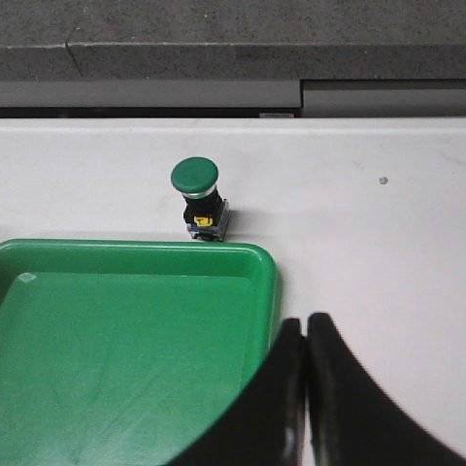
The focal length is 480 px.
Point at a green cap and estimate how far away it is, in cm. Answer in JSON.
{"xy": [195, 174], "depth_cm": 38.5}
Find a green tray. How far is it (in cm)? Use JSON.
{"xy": [128, 342], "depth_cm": 38.2}
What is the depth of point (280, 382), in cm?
8.3
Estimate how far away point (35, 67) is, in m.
0.49
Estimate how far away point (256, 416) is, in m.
0.07
